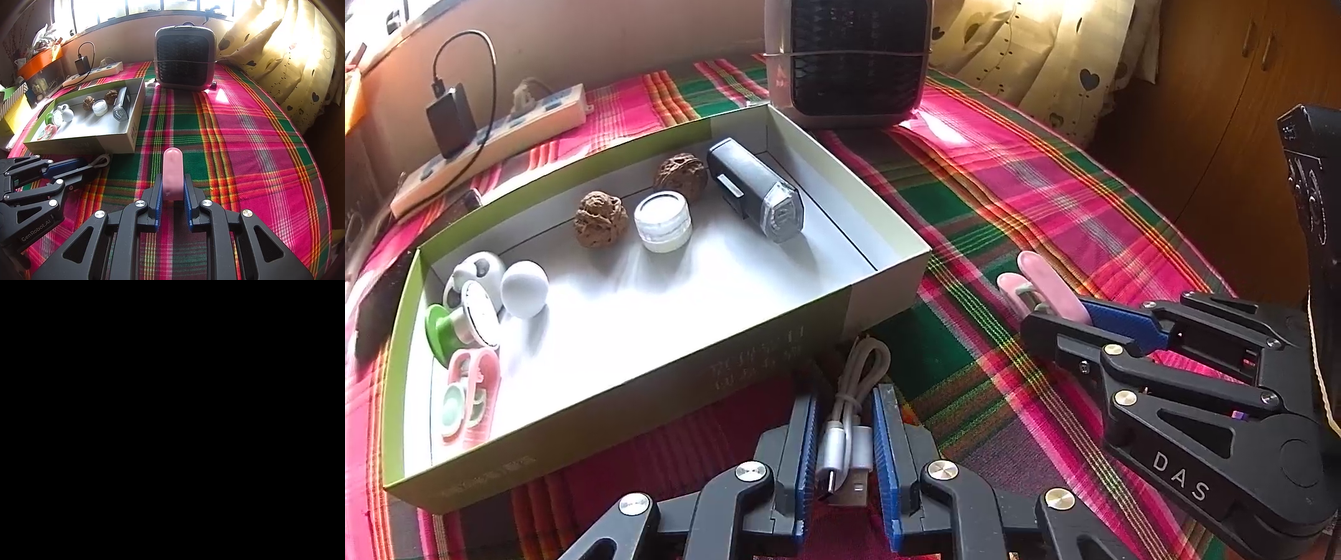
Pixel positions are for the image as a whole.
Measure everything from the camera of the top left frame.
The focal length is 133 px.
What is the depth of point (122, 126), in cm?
18.5
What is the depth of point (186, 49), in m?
0.182
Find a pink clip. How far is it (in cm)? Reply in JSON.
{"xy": [173, 172], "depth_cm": 11.0}
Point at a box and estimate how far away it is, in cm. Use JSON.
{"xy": [120, 143], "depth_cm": 14.0}
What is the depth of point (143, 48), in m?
0.418
